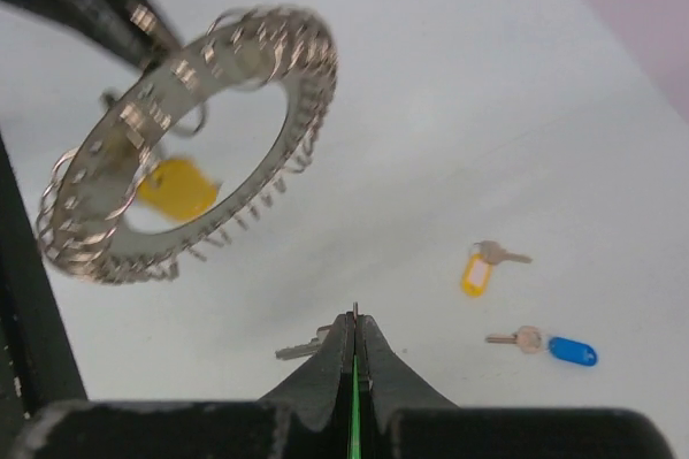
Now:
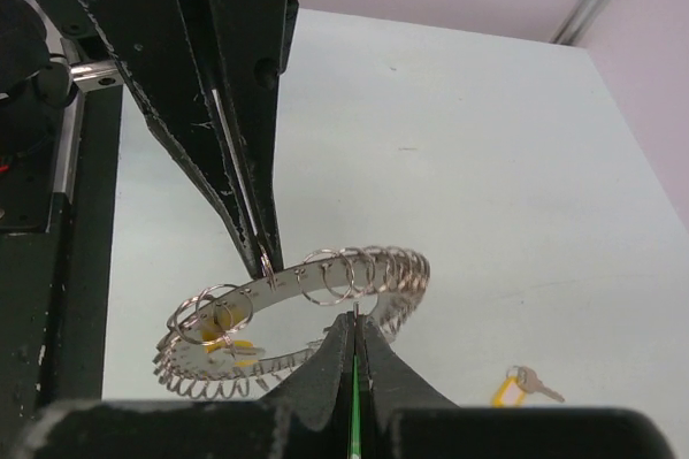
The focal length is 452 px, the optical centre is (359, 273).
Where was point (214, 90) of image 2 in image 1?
out of view
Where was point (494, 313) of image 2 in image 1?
[443, 198]
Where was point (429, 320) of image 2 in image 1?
[380, 226]
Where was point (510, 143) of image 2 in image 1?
[417, 12]
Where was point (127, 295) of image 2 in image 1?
[76, 302]
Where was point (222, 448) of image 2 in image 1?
on the gripper
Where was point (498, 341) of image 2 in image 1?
[454, 224]
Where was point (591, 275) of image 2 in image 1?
[533, 127]
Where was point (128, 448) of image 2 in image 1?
on the gripper
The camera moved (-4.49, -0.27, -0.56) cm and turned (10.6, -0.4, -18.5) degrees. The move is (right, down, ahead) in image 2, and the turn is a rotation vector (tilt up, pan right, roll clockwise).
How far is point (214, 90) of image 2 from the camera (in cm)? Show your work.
In image 1: out of view, so can't triangulate
Depth by eye ≈ 13.0 cm
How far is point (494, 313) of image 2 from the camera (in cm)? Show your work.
In image 1: (443, 198)
Lens distortion: small
Without the rotation = (443, 198) rotated by (-10.6, 0.4, 18.5) degrees = (452, 312)
Disparity in x = 452 - 494 = -42 px
Pixels from centre = 452 - 359 = 93 px
Depth = (focal length × move right - pixels from centre × move ahead) / disparity = (452 × (-4.49) - 93 × (-0.56)) / (-42) = (-2029.48 - (-52.08)) / (-42) = -1977.4 / (-42) = 47.1 cm
